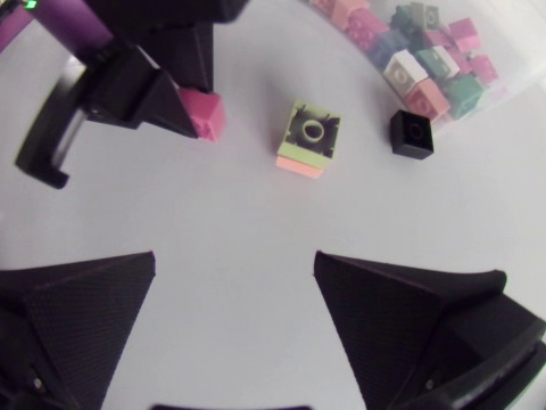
The small black brick at 410,132 is how far from the camera, in m? Just the number. 0.179
The spot at pixel 361,83 is how far from the camera, in m? Just the number. 0.207
The spot at pixel 163,148 is how far from the camera, in m? Just the number. 0.186
The spot at pixel 139,386 is how far from the camera, in m? Just the number. 0.152
The spot at pixel 448,117 is how far from the camera, in m? Just the number. 0.180
The spot at pixel 311,201 is how far from the camera, in m? Just the number. 0.185
What's the distance from my viewpoint to the spot at pixel 365,202, in m? Just the number. 0.188
